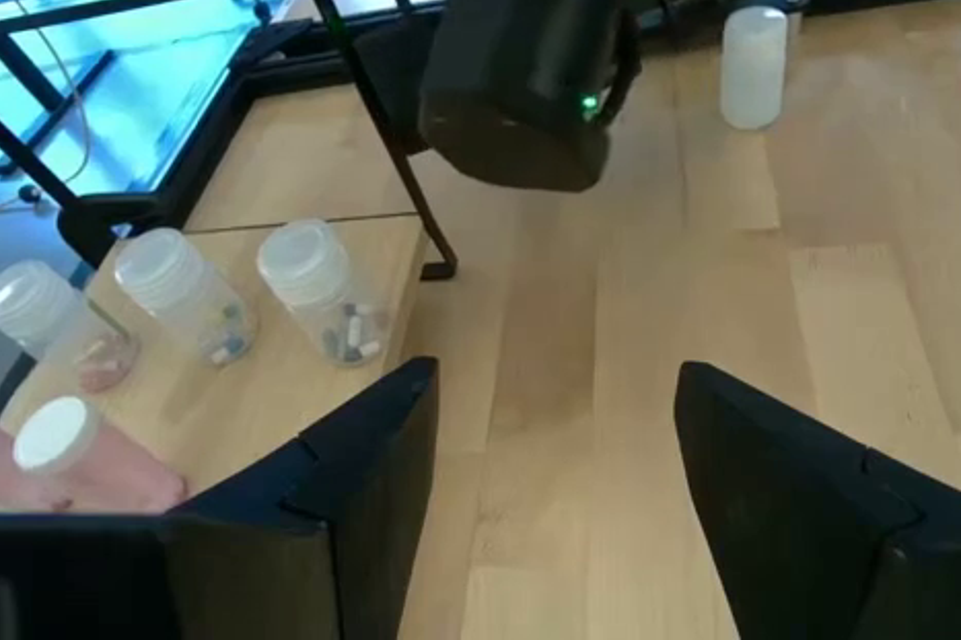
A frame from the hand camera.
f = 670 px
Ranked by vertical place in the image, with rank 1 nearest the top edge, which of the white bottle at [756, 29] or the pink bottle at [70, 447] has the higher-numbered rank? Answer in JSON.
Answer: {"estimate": "the pink bottle"}
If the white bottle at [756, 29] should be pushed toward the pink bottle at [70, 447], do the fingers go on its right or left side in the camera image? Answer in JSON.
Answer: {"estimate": "right"}
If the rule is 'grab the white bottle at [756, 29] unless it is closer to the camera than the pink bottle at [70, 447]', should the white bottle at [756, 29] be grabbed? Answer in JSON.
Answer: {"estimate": "yes"}
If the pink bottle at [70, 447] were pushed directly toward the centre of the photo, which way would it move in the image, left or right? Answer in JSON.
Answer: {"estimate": "right"}
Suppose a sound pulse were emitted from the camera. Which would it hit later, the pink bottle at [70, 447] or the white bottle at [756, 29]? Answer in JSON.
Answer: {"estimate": "the white bottle"}
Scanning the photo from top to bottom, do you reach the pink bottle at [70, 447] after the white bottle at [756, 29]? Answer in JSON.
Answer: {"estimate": "yes"}
